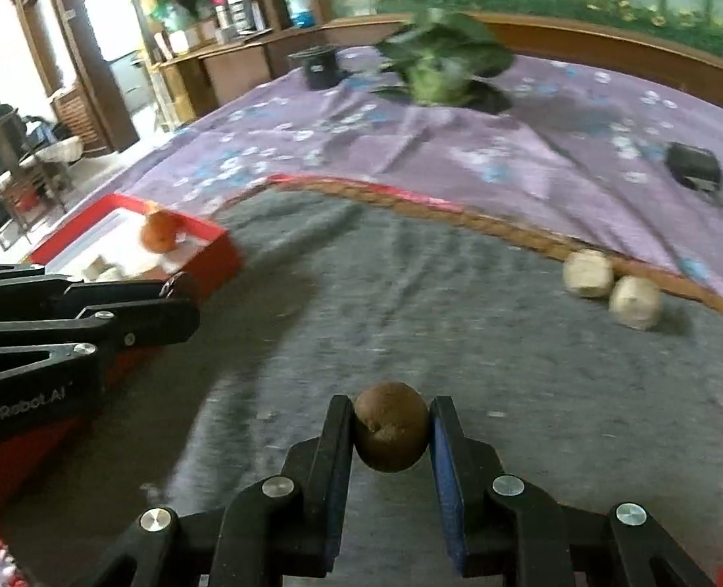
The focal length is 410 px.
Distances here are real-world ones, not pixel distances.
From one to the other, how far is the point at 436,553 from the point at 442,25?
42.9 centimetres

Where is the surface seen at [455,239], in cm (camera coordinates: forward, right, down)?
(24.3, 5.7, -3.3)

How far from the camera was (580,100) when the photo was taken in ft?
1.30

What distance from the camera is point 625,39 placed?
2.617 ft

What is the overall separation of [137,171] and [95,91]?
3.52 metres

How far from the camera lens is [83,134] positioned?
10.428 ft

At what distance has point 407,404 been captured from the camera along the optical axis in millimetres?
109

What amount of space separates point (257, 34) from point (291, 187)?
155.6cm

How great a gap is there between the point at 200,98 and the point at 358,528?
7.868 ft

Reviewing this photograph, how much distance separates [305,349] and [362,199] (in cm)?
12.6

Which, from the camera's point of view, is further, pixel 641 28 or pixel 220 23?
pixel 220 23

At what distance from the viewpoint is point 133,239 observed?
0.33m

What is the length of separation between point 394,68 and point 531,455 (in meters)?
0.41

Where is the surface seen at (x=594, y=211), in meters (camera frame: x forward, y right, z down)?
(0.241, 0.158, -0.057)

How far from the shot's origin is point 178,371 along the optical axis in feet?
0.69

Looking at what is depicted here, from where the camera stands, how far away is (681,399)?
14.2 centimetres

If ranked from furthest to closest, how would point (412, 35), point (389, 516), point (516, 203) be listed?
point (412, 35) → point (516, 203) → point (389, 516)

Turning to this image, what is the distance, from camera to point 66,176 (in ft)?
9.18

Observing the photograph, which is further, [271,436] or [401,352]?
[401,352]

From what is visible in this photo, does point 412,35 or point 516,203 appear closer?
point 516,203

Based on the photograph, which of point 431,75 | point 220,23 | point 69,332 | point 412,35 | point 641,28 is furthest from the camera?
point 220,23

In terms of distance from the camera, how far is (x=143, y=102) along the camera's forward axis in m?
3.62

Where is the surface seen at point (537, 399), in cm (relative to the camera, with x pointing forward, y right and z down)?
(16.5, 7.9, 4.8)
